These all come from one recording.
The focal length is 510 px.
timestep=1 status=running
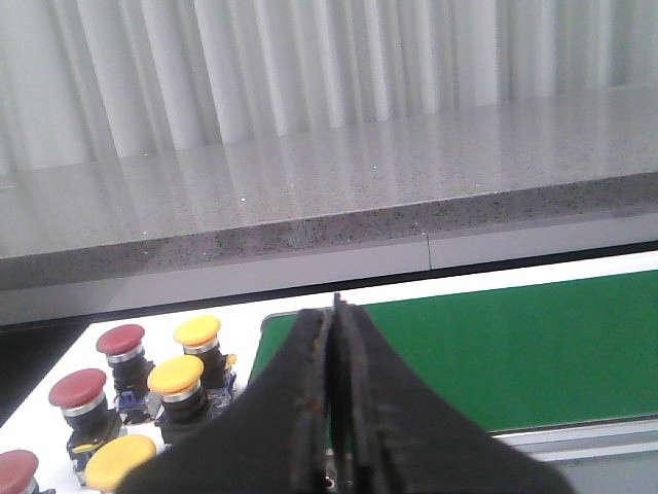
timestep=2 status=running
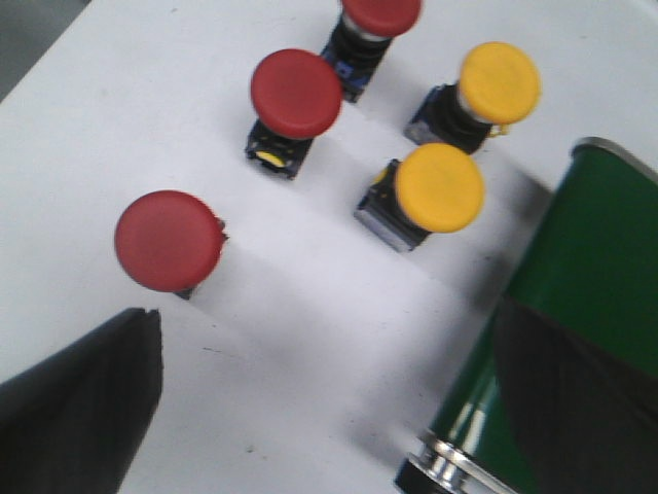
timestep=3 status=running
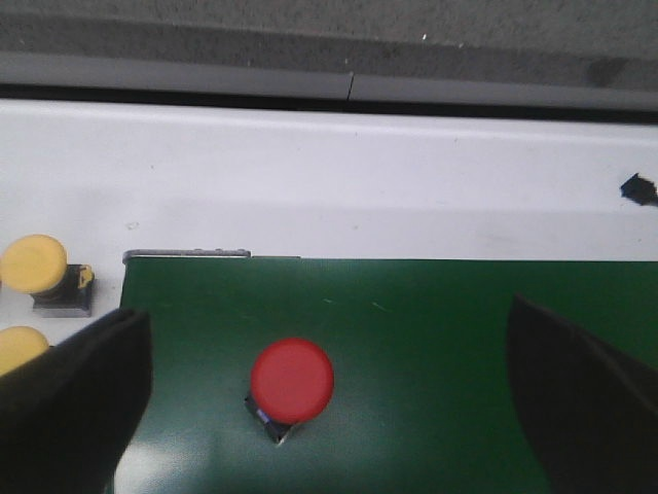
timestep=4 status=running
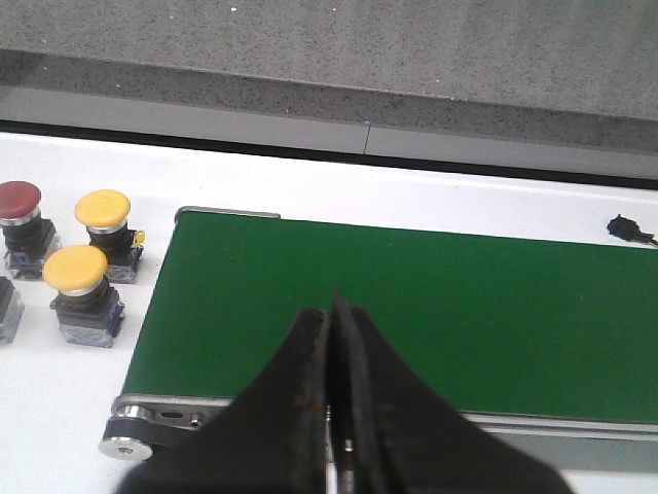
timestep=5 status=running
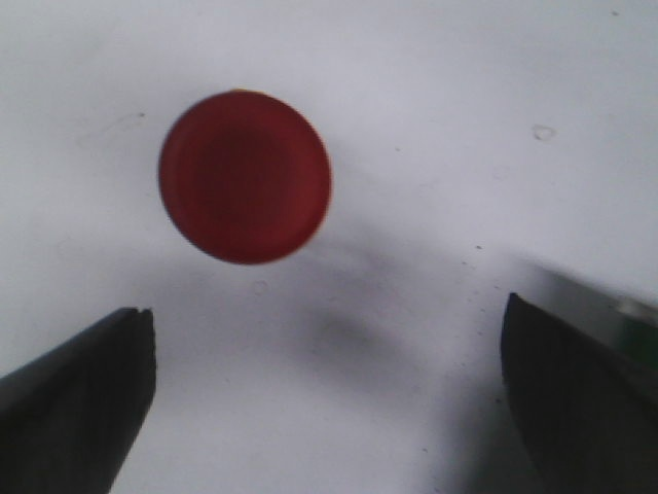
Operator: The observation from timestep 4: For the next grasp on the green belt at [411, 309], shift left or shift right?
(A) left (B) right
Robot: B
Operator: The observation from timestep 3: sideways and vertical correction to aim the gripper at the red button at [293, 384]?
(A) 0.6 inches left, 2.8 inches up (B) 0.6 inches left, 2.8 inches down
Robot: B
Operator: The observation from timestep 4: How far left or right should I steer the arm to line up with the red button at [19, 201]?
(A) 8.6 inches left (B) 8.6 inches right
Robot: A
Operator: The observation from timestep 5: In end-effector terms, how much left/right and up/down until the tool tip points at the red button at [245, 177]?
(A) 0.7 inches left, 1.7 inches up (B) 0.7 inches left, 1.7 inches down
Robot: A
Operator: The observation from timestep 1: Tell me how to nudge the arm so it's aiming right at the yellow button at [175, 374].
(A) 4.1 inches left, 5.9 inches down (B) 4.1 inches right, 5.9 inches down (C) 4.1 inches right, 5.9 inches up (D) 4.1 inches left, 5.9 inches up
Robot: A
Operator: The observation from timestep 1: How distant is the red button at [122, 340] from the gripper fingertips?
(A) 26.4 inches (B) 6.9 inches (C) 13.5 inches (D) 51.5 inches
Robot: C
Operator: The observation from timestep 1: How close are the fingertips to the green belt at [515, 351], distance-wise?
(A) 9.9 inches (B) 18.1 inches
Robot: A
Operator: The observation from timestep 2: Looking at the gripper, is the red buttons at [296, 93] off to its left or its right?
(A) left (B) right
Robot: A
